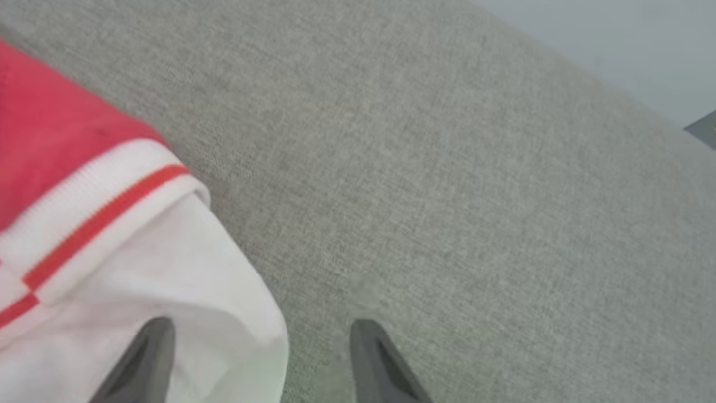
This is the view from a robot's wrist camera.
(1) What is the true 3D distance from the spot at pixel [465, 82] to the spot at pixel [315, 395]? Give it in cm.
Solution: 14.8 cm
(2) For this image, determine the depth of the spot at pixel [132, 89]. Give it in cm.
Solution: 16.3 cm
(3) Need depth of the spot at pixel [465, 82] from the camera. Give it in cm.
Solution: 22.5 cm
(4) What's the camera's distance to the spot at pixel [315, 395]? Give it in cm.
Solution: 14.0 cm
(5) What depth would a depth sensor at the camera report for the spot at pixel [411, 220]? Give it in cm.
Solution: 18.1 cm
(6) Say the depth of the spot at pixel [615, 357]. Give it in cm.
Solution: 18.9 cm
